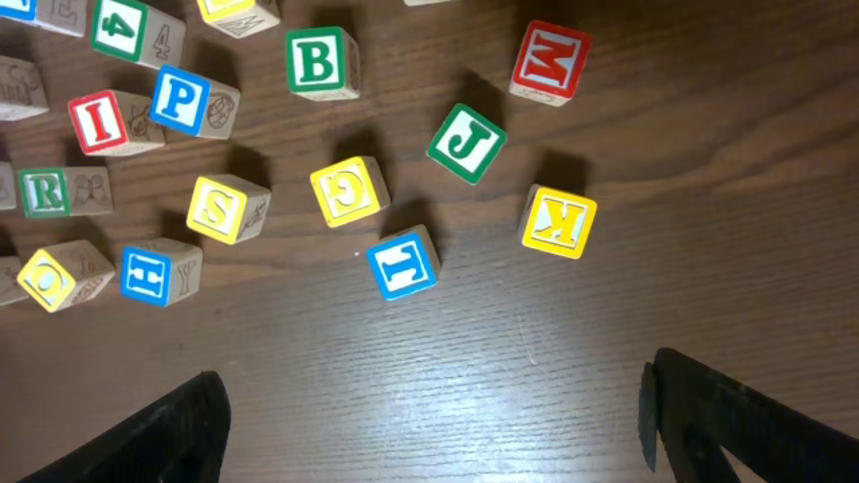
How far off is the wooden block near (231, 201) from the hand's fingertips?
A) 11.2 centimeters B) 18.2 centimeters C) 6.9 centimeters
B
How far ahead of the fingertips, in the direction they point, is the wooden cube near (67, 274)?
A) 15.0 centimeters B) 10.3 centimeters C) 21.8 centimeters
A
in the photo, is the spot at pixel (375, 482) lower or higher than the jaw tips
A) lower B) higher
A
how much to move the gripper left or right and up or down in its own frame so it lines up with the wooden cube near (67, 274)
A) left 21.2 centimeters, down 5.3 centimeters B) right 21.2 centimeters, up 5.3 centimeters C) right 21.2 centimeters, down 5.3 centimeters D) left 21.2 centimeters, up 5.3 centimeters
A
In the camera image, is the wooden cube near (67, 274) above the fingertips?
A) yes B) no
A
